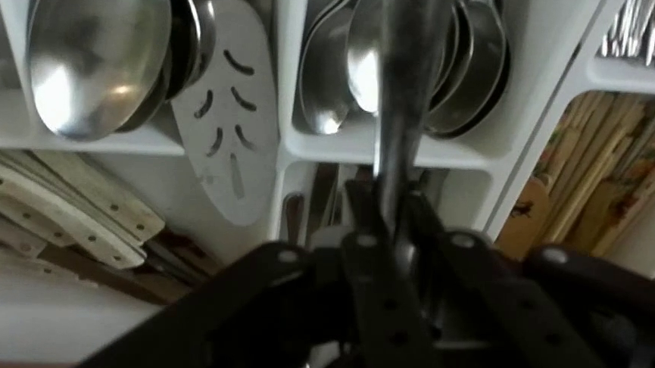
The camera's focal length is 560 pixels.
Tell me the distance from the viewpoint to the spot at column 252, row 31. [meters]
0.243 meters
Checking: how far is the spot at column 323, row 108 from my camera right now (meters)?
0.265 meters
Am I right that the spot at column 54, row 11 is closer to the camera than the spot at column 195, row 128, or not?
yes
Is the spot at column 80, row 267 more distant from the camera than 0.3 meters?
yes
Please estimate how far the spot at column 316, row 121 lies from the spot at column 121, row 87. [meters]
0.092 meters
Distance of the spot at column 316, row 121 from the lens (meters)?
0.269 meters
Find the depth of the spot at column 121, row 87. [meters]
0.229 meters
